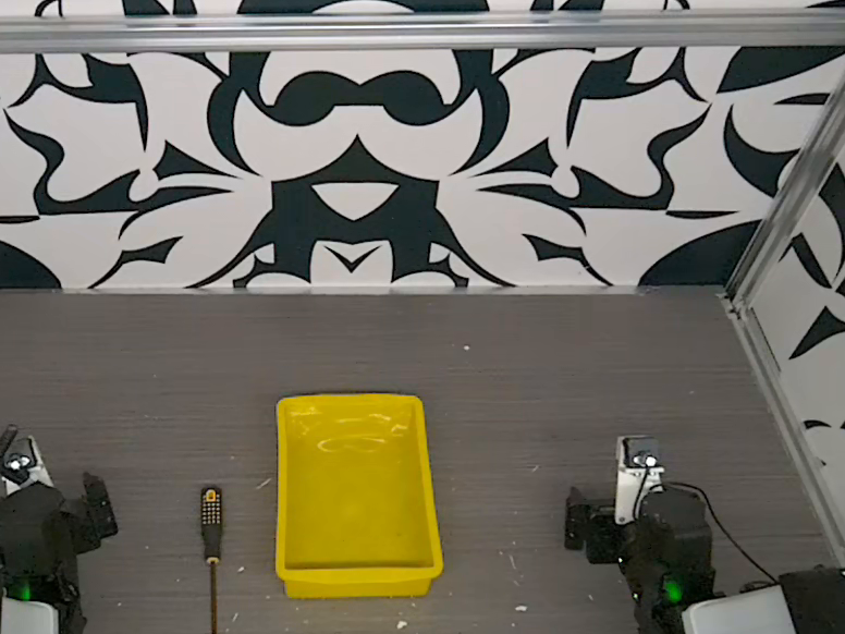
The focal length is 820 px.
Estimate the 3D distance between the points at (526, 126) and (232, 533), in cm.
64.2
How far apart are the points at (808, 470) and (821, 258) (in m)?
0.282
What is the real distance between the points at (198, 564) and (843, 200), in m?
0.926
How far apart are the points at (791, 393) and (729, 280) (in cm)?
20.2
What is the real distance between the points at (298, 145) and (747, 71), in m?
0.562
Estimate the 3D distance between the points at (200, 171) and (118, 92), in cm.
15.2
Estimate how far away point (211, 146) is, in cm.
109.6
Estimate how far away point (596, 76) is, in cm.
101.5
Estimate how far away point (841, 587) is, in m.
0.517
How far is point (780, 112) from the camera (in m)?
1.046
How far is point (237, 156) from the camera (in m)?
1.113
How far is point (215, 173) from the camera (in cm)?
112.3
